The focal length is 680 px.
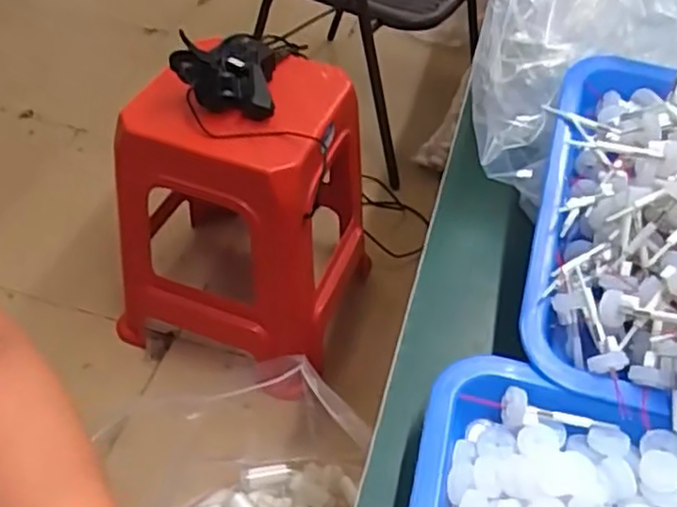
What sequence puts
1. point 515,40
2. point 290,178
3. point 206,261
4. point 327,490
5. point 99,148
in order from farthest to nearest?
1. point 99,148
2. point 206,261
3. point 290,178
4. point 327,490
5. point 515,40

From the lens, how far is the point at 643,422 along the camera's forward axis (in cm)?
36.1

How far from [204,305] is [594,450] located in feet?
2.84

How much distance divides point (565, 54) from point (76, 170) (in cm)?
147.4

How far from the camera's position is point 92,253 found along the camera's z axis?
1686mm

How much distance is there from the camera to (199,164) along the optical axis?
974mm

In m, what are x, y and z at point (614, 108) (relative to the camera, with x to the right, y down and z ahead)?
(0.190, -0.100, 0.469)

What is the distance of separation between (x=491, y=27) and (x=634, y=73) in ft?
0.35

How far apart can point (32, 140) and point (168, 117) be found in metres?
0.94

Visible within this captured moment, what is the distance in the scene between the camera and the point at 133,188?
1045 mm

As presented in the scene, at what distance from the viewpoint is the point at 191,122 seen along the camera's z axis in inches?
38.98

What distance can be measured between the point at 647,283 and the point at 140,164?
31.22 inches

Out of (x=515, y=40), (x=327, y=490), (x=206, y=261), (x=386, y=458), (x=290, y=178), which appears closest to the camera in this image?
(x=386, y=458)

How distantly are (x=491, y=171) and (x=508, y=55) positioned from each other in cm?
9.2

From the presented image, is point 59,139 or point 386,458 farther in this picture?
point 59,139

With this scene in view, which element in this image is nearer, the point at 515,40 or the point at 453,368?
the point at 453,368

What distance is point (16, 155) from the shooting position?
1.78 m

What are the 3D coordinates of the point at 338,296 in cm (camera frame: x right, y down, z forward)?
(0.1, 9.2, 145.4)

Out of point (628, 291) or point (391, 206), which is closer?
point (628, 291)

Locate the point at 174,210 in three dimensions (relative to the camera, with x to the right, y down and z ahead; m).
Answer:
(-0.350, -0.092, 1.457)

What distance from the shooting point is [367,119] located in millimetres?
1603

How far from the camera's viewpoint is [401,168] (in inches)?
70.64

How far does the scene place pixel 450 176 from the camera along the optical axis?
1.753 feet
